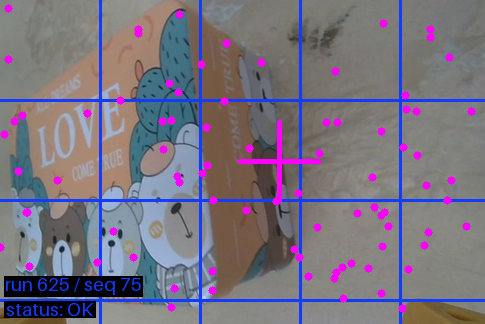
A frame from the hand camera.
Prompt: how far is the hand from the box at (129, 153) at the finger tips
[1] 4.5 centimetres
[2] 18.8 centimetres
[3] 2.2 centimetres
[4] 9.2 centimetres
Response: [4]

